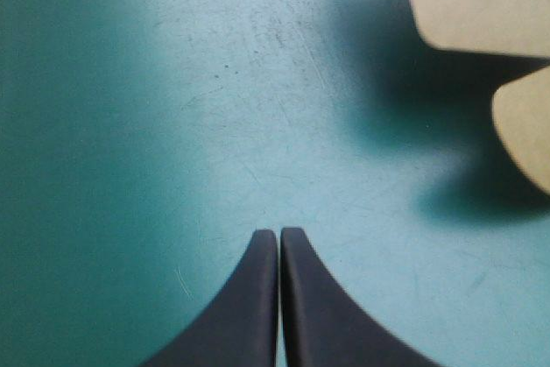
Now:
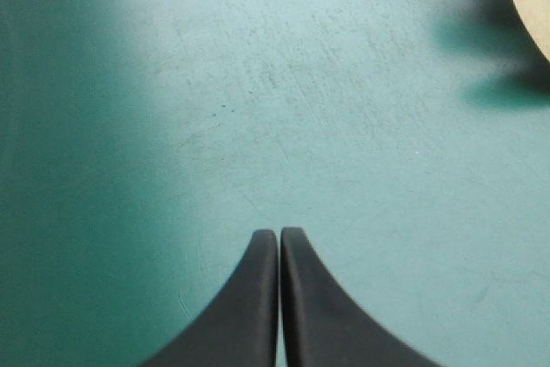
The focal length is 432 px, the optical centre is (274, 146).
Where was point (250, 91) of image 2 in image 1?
[256, 51]
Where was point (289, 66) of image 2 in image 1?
[298, 22]
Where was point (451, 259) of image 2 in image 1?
[452, 242]
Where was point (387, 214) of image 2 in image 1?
[391, 192]
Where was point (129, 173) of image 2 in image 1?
[127, 138]
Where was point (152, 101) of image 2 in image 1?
[151, 58]
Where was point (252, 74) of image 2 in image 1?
[258, 30]
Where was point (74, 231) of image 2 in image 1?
[71, 198]
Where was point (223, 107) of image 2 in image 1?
[226, 67]
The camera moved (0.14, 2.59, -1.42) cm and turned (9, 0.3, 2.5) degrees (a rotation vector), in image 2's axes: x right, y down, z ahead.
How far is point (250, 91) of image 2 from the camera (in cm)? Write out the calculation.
In image 1: (256, 51)
Lens distortion: small
With the camera's turn undone = (256, 51) rotated by (-9, -0.3, -2.5) degrees = (252, 121)
Disparity in y = 121 − 91 = 30 px
Pixels from centre = 121 − 146 = -25 px
Depth = (focal length × move down − pixels from centre × move ahead) / disparity = (432 × 2.59 − (-25) × (-1.42)) / 30 = (1118.88 − 35.5) / 30 = 1083.38 / 30 = 36.1 cm
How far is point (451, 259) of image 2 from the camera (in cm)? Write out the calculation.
In image 1: (452, 242)
Lens distortion: small
With the camera's turn undone = (452, 242) rotated by (-9, -0.3, -2.5) degrees = (464, 308)
Disparity in y = 308 − 259 = 49 px
Pixels from centre = 308 − 146 = 162 px
Depth = (focal length × move down − pixels from centre × move ahead) / disparity = (432 × 2.59 − 162 × (-1.42)) / 49 = (1118.88 − (-230.04)) / 49 = 1348.92 / 49 = 27.5 cm
